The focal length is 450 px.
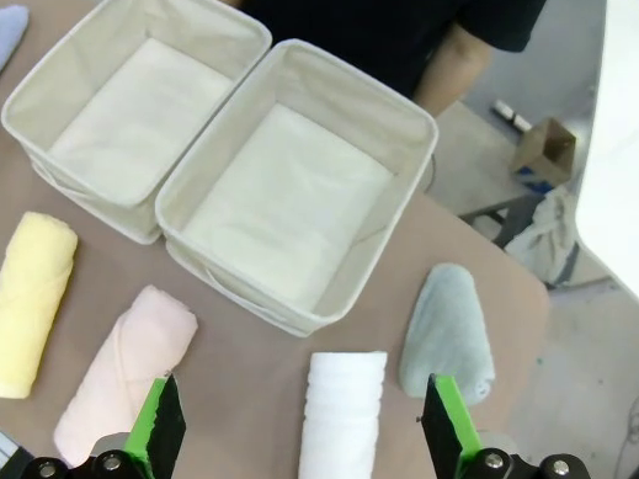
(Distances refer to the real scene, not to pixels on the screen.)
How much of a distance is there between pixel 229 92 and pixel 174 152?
143 millimetres

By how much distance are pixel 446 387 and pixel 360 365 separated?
1.228 feet

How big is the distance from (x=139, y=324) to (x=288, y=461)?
0.815 feet

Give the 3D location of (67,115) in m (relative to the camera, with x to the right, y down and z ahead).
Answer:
(-0.342, -0.176, 0.531)

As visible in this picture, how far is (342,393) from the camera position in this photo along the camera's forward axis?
479 millimetres

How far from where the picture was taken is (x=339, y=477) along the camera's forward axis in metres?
0.449

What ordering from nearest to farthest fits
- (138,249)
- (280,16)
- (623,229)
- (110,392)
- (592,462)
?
(110,392) → (138,249) → (280,16) → (623,229) → (592,462)

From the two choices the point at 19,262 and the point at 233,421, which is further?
the point at 233,421

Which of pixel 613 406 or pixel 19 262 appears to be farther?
pixel 613 406

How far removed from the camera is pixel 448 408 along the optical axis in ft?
0.379

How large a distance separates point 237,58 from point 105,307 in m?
0.366

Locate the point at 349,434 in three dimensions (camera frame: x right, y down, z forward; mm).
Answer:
(35, 215, 465)

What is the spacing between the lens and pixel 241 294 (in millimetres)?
482

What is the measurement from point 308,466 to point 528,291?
0.430 m

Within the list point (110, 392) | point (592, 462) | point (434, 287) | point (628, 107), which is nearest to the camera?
point (110, 392)

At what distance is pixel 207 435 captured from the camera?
49.3 cm

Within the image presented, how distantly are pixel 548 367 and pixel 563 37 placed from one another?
182.2 centimetres

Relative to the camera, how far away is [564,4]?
2.267m

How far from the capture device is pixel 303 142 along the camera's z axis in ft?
2.026

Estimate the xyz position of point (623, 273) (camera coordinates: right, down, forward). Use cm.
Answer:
(59.8, 5.8, 73.7)

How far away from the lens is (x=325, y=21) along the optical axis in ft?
1.982

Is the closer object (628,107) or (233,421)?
(233,421)

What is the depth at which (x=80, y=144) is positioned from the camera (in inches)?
21.45
